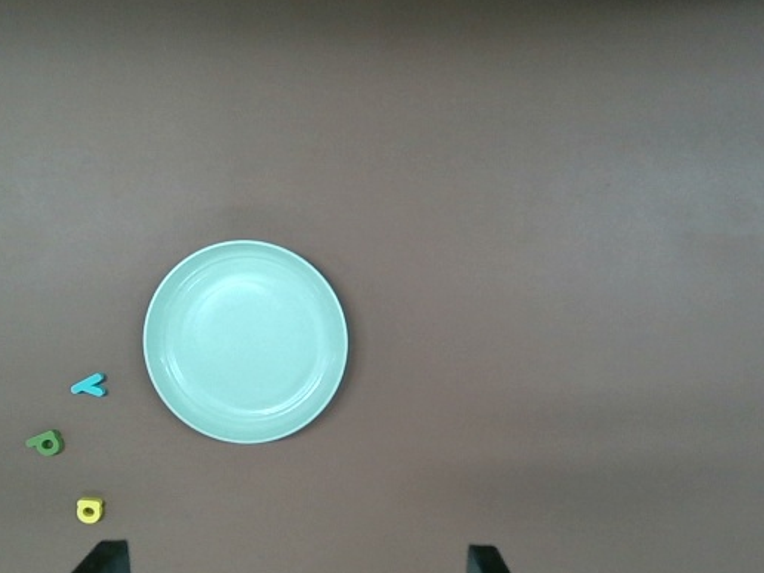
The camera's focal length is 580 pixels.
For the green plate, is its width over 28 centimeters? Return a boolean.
false
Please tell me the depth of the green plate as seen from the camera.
57.2 centimeters
